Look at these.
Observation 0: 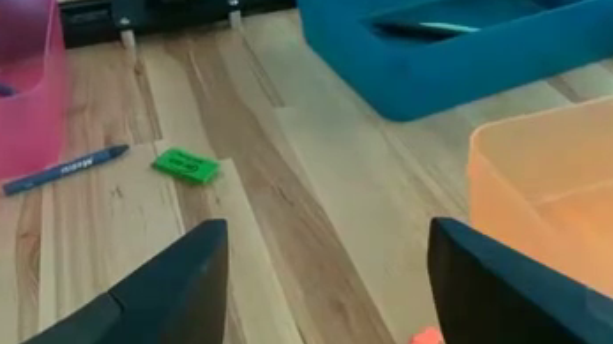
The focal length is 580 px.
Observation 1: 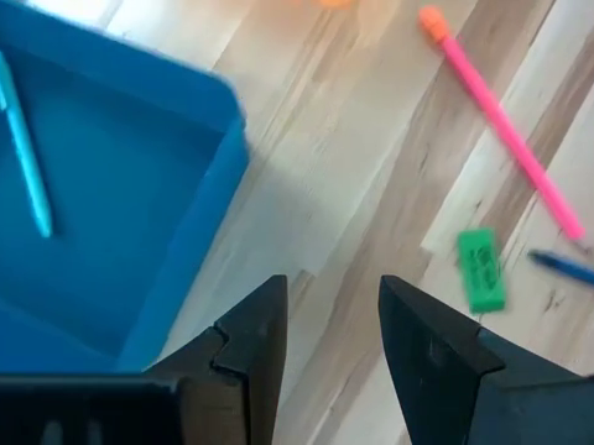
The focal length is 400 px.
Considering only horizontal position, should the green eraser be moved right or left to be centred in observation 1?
Left

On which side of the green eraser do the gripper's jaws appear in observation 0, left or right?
Right

